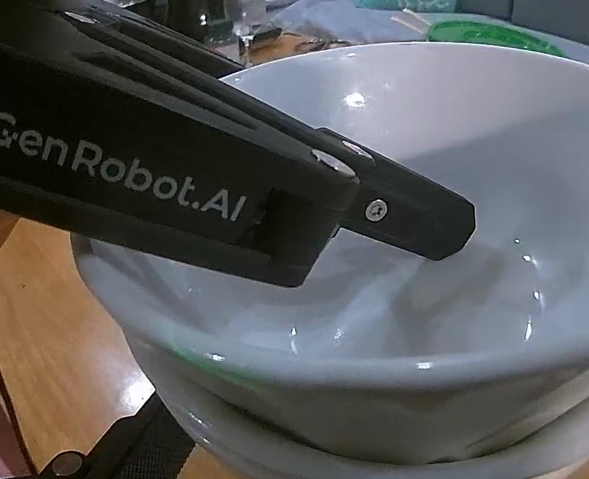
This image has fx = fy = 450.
point <64, 366> → point <492, 54> length (inches): 12
point <64, 366> depth value (inches): 11
distance from point <384, 1> to point <75, 318> (inches): 66
